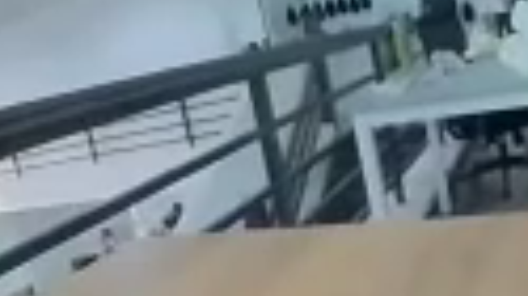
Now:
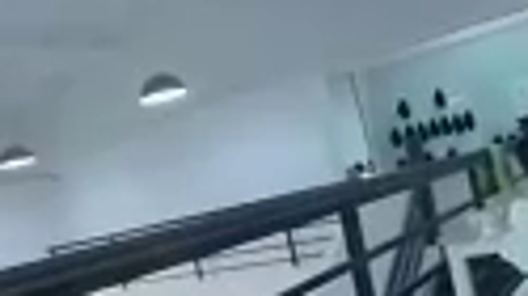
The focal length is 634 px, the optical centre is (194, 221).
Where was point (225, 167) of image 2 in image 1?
[120, 44]
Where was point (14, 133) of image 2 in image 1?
out of view
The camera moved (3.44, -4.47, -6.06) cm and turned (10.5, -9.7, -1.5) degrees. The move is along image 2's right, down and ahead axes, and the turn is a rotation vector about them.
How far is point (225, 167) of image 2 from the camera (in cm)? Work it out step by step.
In image 1: (120, 44)
Lens distortion: small
With the camera's turn undone = (120, 44) rotated by (-10.5, 9.7, 1.5) degrees = (232, 165)
Shift in x = 232 - 225 = 7 px, too small to triangulate
Estimated depth ~ 598.3 cm
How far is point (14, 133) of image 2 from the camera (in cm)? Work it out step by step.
In image 1: out of view, so can't triangulate
Estimated depth ~ 640.6 cm
